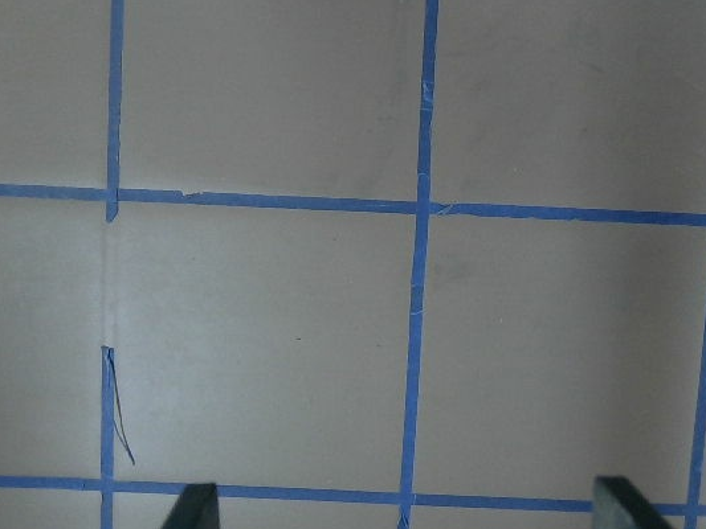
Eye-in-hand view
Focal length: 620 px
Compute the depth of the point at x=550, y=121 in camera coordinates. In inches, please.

approximately 19.0 in

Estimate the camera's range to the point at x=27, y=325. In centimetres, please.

approximately 49.6 cm

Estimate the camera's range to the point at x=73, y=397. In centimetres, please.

approximately 50.0 cm

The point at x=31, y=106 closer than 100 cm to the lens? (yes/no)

yes

